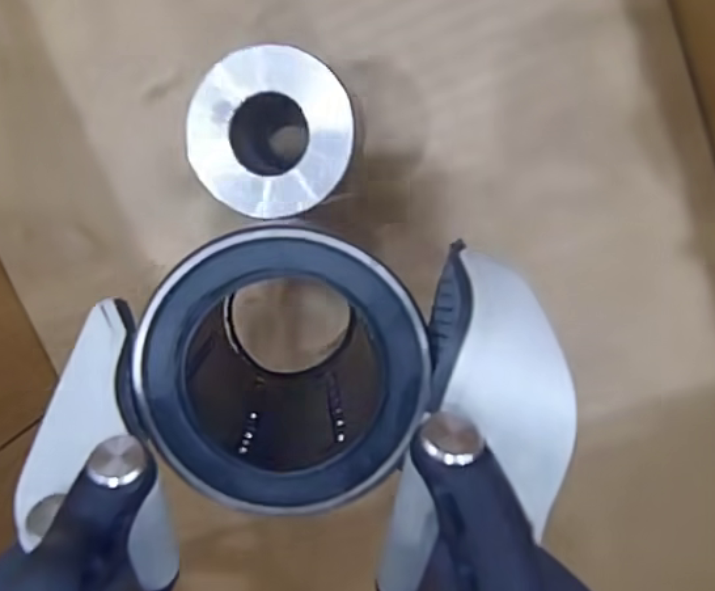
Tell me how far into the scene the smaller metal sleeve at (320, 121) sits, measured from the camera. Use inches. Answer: Approximately 5.4 inches.
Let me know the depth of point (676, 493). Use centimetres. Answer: Approximately 20.3 centimetres.
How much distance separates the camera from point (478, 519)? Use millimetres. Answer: Approximately 82 millimetres.
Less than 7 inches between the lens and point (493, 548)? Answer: Yes.
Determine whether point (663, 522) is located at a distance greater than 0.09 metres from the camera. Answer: Yes.
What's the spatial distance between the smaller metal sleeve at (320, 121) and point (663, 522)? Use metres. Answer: Approximately 0.169 metres.
